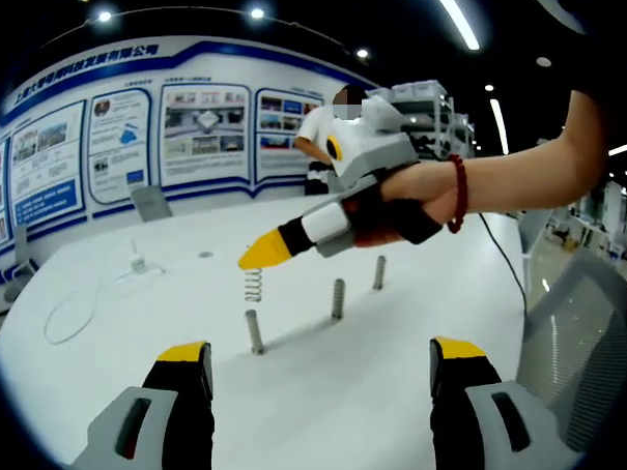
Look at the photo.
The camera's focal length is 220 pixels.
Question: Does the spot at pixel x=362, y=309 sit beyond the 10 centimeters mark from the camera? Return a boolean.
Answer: True

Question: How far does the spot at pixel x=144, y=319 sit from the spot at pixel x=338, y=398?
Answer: 29.3 centimeters.

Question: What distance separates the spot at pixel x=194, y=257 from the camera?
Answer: 46.4 centimeters.

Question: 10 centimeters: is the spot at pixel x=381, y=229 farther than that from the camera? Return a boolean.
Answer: True

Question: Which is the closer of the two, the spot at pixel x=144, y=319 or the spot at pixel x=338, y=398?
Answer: The spot at pixel x=338, y=398.

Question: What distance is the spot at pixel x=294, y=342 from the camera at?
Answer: 23.9 centimeters.

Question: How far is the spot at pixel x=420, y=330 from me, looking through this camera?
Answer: 24.6 centimeters.

